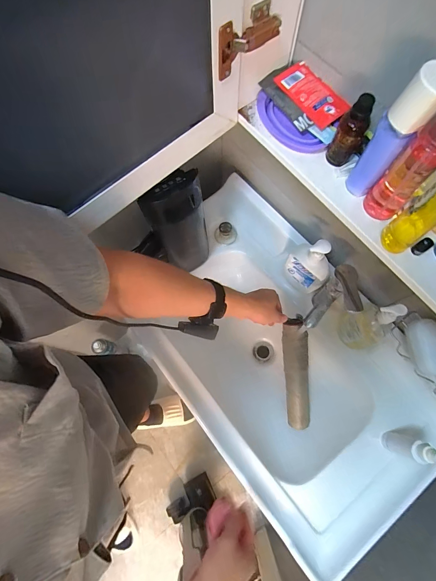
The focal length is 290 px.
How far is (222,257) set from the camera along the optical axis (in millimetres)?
772

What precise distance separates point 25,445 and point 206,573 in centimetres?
34.3

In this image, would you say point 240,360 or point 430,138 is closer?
point 430,138

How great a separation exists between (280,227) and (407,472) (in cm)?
60.4

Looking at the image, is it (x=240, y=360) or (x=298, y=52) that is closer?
(x=298, y=52)

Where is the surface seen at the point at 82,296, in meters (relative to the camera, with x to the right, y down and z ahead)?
(-0.138, 0.006, 0.299)

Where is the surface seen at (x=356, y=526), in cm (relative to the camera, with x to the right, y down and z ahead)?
(27.4, 46.7, 58.1)

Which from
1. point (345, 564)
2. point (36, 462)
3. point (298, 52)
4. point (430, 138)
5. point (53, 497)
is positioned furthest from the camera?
point (345, 564)

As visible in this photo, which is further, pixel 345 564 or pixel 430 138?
pixel 345 564

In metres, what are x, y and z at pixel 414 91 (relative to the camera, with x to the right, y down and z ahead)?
(0.184, -0.187, 0.275)

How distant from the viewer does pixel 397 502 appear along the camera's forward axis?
58.4 centimetres

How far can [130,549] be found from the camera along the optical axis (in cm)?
121.1

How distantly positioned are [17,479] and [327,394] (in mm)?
674

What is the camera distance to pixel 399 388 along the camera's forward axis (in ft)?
2.13

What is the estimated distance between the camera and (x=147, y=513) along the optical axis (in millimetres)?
1230

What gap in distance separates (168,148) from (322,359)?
2.021 feet

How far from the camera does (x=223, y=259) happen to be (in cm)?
76.7

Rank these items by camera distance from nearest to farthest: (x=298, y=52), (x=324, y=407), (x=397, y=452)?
(x=298, y=52) → (x=397, y=452) → (x=324, y=407)

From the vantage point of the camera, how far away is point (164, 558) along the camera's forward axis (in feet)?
3.89

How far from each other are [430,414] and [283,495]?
1.163 ft

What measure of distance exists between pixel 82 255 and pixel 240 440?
0.53 m

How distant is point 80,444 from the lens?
11.55 inches

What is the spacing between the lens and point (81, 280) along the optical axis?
0.29 m
